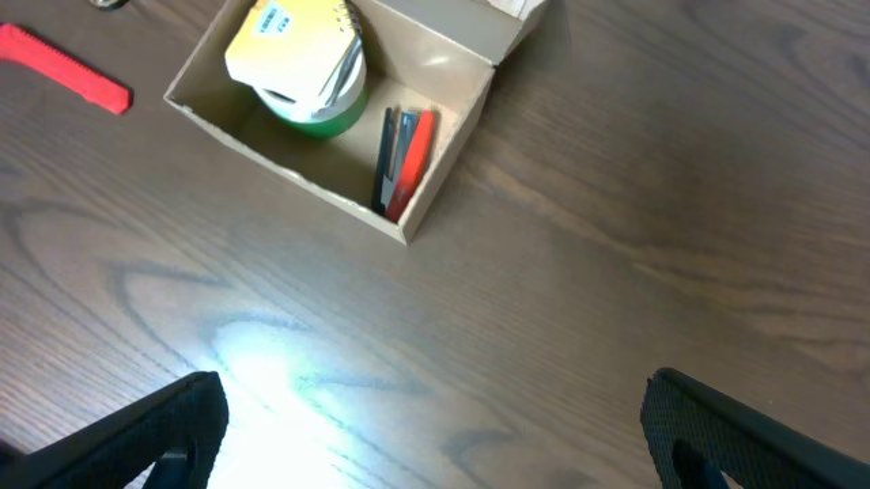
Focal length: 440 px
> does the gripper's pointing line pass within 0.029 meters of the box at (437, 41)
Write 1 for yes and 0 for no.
0
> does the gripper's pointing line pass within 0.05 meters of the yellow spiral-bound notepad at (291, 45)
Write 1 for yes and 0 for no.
0
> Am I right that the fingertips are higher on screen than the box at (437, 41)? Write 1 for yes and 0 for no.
0
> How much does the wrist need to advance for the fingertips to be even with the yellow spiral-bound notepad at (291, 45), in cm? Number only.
26.6
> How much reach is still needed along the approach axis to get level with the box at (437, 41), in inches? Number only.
11.0
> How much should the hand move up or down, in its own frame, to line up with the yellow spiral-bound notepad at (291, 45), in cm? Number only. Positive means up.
6.9
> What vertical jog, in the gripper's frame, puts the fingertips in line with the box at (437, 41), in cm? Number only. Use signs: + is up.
7.1
